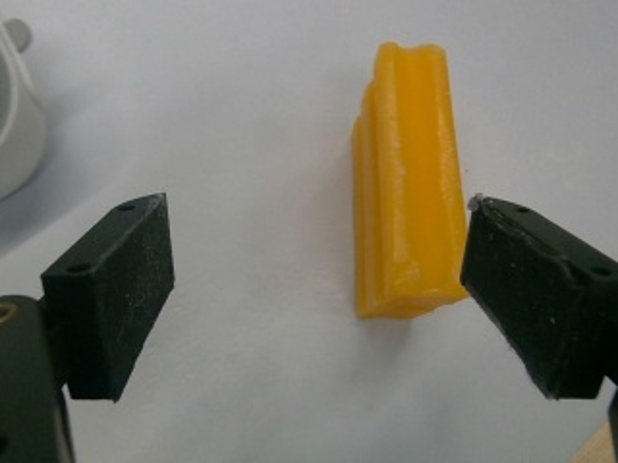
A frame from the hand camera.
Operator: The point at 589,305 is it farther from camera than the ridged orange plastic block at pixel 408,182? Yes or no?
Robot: no
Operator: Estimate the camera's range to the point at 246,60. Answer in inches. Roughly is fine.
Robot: ~10 inches
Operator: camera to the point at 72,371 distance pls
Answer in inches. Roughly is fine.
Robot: ~3 inches
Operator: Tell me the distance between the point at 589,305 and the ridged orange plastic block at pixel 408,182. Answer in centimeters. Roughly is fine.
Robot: ~9 centimeters
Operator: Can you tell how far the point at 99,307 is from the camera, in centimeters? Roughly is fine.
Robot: ~7 centimeters
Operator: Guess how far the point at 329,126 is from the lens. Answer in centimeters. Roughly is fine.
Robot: ~24 centimeters
